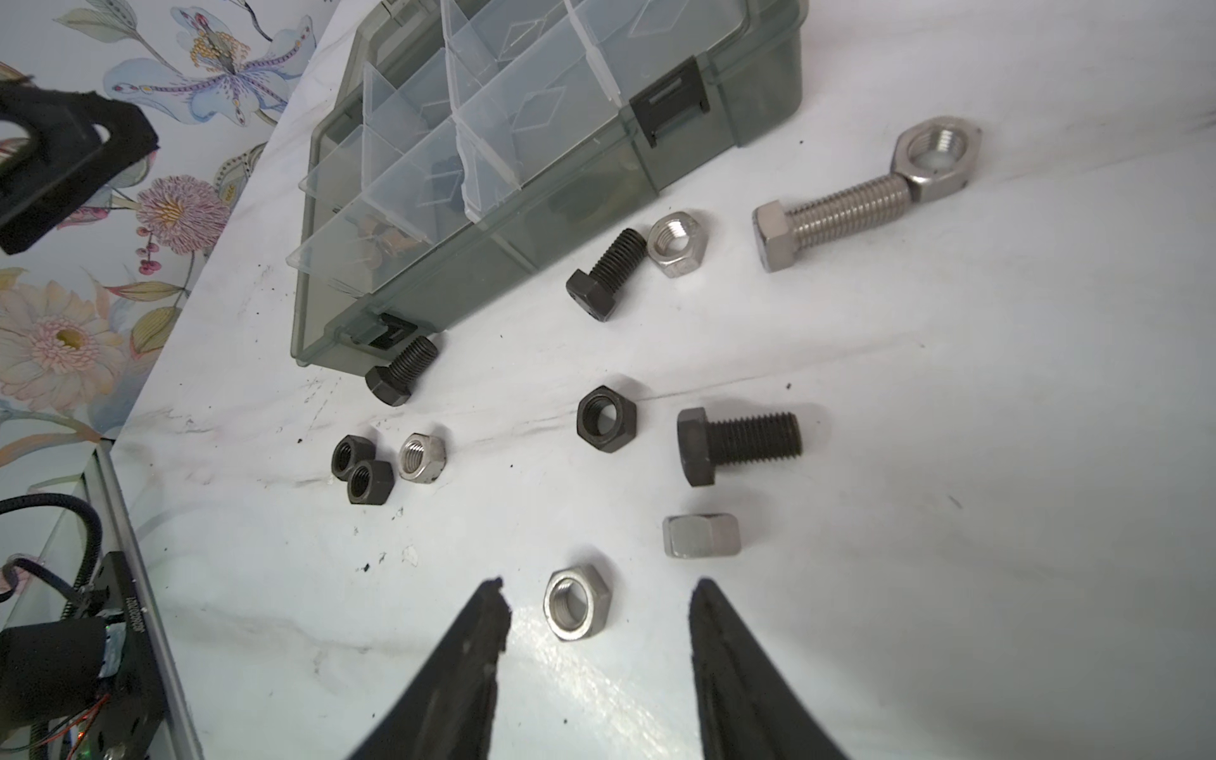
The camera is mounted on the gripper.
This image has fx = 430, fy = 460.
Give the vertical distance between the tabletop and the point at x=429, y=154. About 5.3 centimeters.
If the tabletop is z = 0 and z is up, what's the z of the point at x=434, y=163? About 4.8 centimeters.
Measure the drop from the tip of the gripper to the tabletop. About 7.8 centimeters.
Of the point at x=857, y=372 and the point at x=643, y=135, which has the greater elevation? The point at x=643, y=135.
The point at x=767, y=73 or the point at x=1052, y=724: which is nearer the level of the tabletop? The point at x=1052, y=724.
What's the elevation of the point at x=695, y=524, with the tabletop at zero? About 2.3 centimeters.
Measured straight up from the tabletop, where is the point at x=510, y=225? About 4.2 centimeters.
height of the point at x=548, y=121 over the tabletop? About 2.8 centimeters.
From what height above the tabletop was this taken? About 17.0 centimeters.
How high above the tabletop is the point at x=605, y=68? About 3.2 centimeters.
